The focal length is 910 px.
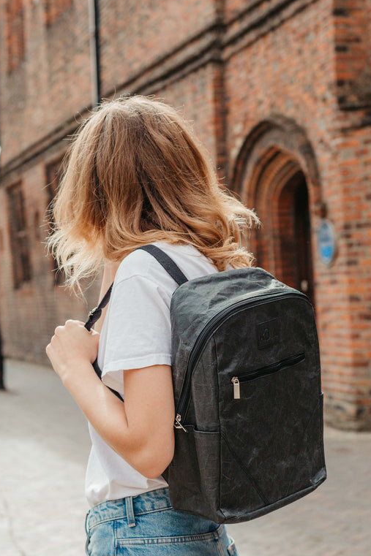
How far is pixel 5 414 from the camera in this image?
12197mm

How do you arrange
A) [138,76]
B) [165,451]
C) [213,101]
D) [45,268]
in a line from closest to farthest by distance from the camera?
[165,451] < [213,101] < [138,76] < [45,268]

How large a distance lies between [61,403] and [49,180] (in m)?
7.65

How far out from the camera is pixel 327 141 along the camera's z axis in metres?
9.05

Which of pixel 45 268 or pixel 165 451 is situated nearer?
pixel 165 451

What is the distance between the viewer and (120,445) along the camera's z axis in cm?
165

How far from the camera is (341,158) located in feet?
28.9

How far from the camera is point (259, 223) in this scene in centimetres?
209

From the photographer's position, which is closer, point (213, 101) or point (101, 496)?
point (101, 496)

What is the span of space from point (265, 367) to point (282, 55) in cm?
867

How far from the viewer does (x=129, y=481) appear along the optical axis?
172cm

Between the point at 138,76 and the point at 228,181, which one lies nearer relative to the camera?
the point at 228,181

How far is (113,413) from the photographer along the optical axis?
5.51 ft

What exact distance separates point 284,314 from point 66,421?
32.3ft

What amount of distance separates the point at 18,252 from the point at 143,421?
849 inches

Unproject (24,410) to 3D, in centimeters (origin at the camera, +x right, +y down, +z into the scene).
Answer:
(-222, 184, 1251)

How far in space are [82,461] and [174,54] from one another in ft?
21.4

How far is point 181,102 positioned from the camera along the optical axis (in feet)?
40.8

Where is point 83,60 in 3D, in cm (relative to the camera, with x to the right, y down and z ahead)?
(-193, -411, 1702)

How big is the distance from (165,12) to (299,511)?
8.75m

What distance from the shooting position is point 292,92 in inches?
383

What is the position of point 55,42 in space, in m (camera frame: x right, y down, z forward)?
(-2.68, -4.90, 18.71)

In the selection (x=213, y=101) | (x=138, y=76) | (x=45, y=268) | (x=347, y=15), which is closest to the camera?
(x=347, y=15)
